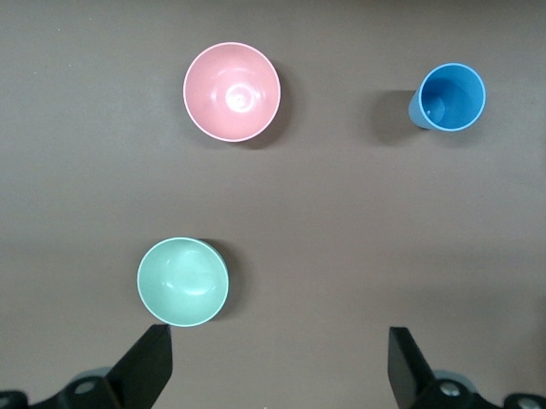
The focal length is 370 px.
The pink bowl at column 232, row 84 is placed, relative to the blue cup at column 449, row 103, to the left in this shot.
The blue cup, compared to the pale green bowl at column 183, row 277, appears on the right side in the image.
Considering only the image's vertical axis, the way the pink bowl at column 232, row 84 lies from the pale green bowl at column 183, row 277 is up.
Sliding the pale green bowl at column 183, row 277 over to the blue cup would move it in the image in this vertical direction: up.
